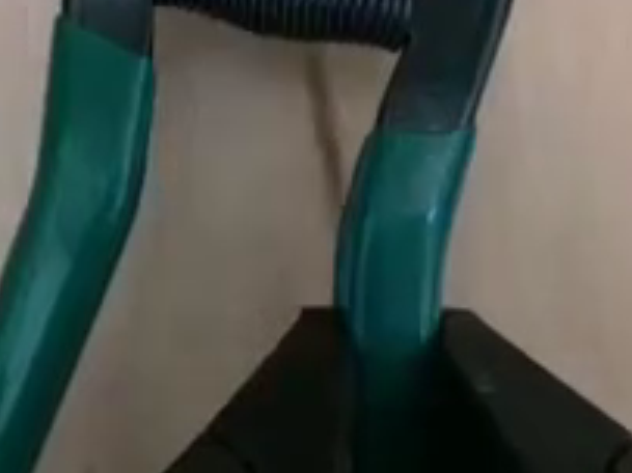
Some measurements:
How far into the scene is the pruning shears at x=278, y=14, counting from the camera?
3.9 inches.
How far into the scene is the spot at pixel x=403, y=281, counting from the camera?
3.8 inches.
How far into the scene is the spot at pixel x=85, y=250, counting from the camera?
3.8 inches.
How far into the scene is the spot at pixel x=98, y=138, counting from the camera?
3.8 inches.
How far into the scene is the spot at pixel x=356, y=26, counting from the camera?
4.0 inches.
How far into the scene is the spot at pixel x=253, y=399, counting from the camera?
3.2 inches.
